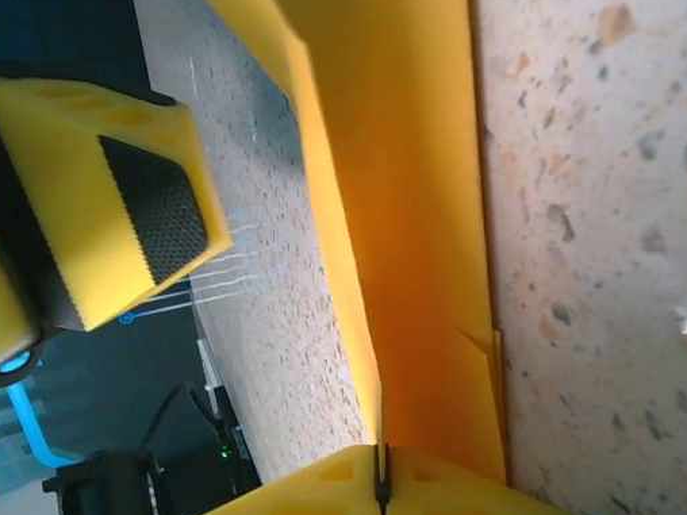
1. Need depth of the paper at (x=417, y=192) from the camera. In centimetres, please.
7.5
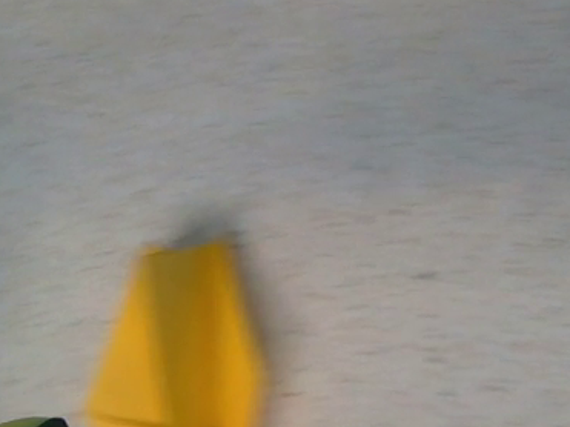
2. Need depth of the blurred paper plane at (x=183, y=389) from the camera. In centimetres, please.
30.4
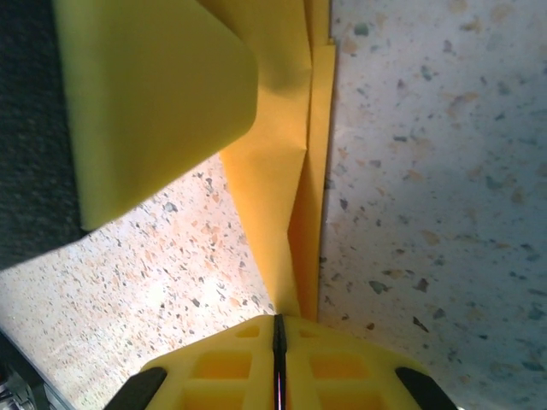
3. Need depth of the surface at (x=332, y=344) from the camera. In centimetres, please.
7.1
